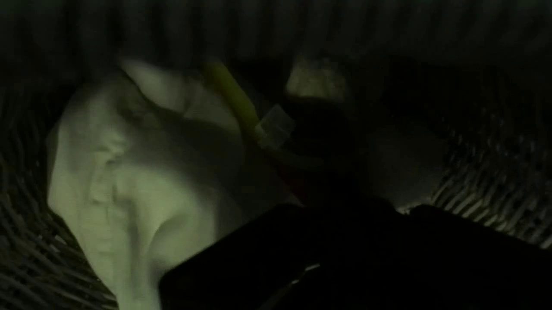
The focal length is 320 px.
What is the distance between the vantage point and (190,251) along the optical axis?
13.9 centimetres
